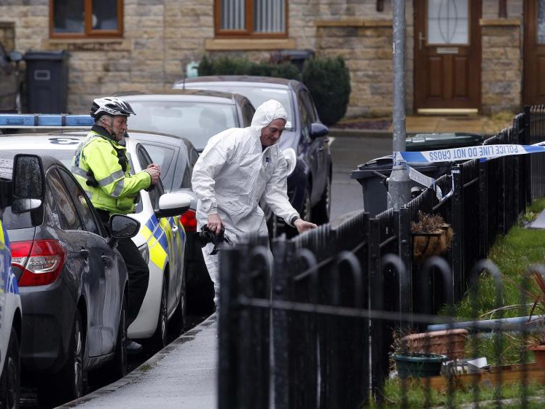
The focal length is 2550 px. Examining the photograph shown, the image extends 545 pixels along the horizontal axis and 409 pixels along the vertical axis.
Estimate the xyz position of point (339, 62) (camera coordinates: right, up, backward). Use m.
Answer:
(1.23, 2.63, -47.24)

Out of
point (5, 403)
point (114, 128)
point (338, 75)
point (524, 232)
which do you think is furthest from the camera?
point (338, 75)

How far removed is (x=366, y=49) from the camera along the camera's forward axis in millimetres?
50670

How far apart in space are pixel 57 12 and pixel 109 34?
4.30 ft

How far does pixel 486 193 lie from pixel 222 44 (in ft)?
105

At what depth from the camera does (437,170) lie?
21.0 m

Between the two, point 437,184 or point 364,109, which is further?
point 364,109

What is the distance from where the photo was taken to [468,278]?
60.9ft

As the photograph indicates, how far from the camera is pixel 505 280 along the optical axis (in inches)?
696

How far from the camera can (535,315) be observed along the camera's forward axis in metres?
14.4

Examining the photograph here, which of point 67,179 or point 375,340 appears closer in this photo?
point 375,340

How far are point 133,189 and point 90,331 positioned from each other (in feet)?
9.62

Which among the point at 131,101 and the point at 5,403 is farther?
the point at 131,101

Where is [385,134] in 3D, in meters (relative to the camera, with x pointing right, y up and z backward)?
(1.98, 1.23, -44.98)

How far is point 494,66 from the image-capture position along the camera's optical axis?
50.0 meters

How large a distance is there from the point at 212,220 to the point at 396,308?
2298 millimetres

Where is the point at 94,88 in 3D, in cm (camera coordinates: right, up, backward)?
(-370, 241, -5308)

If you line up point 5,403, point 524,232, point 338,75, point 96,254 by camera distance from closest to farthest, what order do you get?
point 5,403 < point 96,254 < point 524,232 < point 338,75

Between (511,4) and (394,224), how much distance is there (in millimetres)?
36333

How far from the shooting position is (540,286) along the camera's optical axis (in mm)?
12954

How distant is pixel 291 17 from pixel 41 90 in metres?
5.26

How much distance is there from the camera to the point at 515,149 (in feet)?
70.0

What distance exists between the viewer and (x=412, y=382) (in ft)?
38.8
